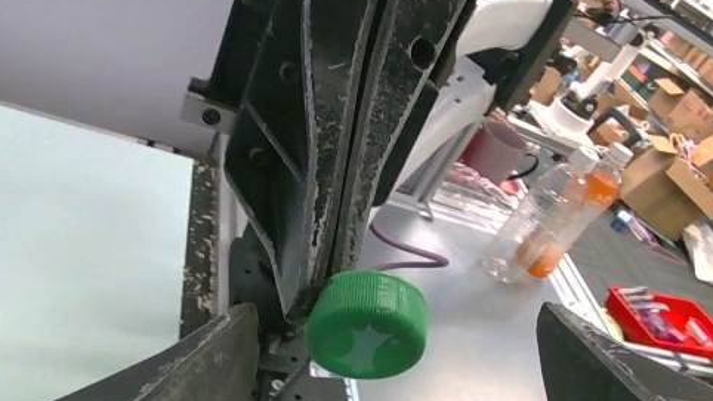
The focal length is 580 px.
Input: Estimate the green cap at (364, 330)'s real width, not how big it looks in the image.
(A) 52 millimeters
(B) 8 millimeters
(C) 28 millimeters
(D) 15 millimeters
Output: C
